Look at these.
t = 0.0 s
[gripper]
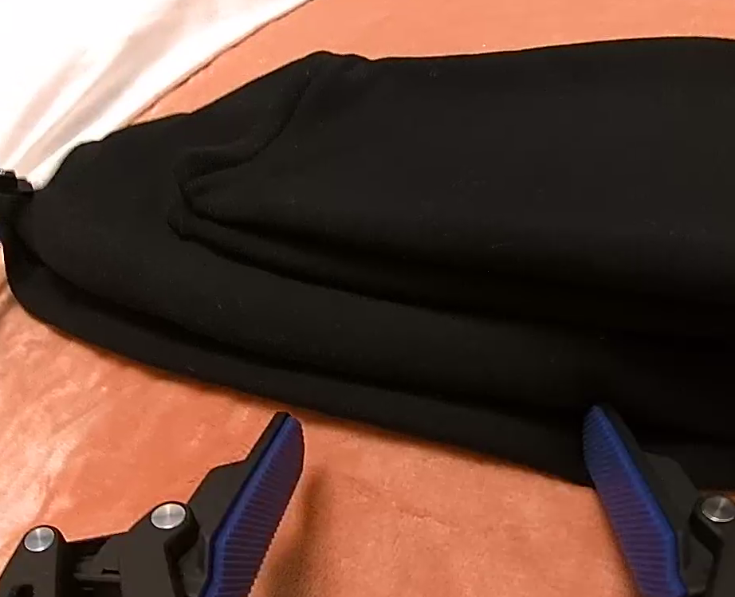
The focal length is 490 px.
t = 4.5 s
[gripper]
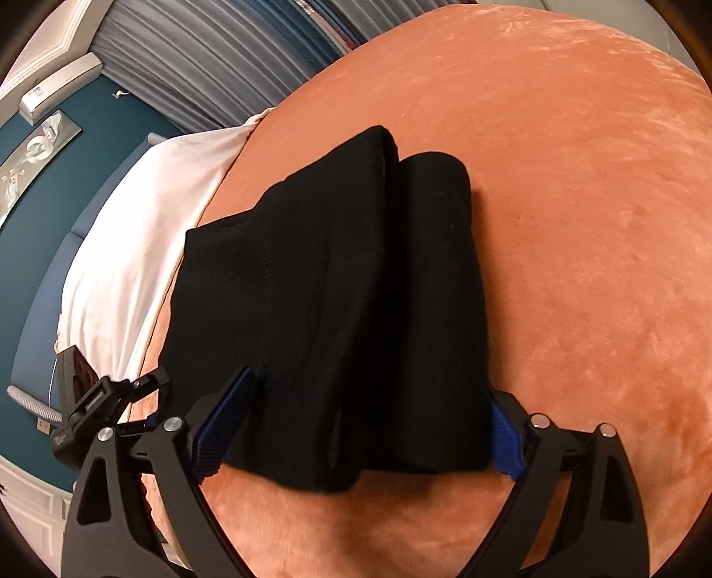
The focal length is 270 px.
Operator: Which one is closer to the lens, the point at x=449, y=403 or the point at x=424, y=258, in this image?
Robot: point at x=449, y=403
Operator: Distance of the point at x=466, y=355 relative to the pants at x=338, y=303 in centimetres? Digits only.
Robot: 5.3
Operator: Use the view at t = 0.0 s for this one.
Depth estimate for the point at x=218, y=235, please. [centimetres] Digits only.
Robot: 18.6
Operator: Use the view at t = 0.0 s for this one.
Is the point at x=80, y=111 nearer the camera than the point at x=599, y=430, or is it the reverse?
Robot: point at x=599, y=430
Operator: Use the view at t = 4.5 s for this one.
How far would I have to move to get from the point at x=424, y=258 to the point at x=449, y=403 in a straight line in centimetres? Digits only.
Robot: 5.6
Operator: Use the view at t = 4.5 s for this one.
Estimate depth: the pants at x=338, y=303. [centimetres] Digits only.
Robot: 11.0
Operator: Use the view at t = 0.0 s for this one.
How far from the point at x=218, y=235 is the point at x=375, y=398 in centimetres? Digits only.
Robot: 9.5
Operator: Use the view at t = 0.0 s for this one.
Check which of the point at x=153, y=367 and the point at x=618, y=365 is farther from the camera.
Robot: point at x=153, y=367
